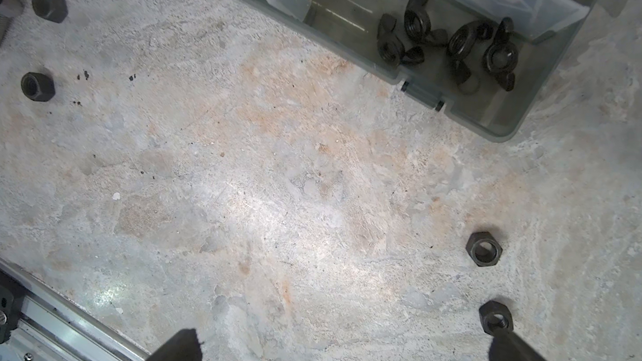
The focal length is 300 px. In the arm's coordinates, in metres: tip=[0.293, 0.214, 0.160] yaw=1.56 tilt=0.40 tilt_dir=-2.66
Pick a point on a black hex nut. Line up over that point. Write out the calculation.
Black hex nut: at (36, 85)
Going straight down, the gripper lands at: (375, 221)
Error right in the image: about -0.295 m
Error up in the image: about 0.107 m
Image right, in the arm's axes = (cos(yaw), sin(yaw)) = (cos(1.56), sin(1.56)) = (0.011, 1.000)
Image up, in the arm's axes = (-sin(yaw), cos(yaw)) = (-1.000, 0.011)
Move = error right * image right + error up * image up = -0.295 * (0.011, 1.000) + 0.107 * (-1.000, 0.011) = (-0.110, -0.294) m
Goal = tip + move = (0.293, 0.214) + (-0.110, -0.294) = (0.183, -0.080) m
Length of the move = sqrt((-0.110)^2 + (-0.294)^2) = 0.314 m
Lined up already (within 0.02 m)? 0.314 >= 0.02, so no
